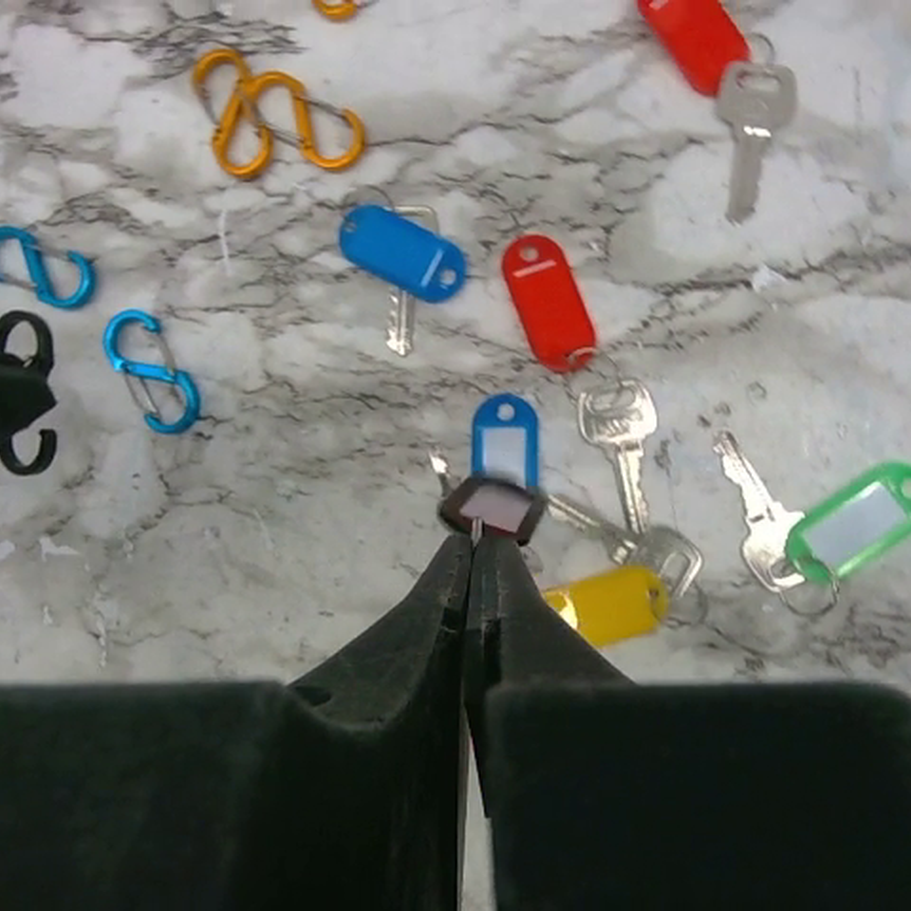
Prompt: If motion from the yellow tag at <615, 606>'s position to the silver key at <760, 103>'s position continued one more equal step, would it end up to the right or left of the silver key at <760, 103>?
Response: right

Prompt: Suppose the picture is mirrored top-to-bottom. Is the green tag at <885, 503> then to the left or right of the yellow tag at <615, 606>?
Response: right

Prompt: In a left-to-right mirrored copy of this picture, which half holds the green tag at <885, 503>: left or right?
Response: left

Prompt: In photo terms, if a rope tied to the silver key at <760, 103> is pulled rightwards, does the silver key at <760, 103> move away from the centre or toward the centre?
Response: away from the centre

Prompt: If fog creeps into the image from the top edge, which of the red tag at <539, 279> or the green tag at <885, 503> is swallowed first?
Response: the red tag

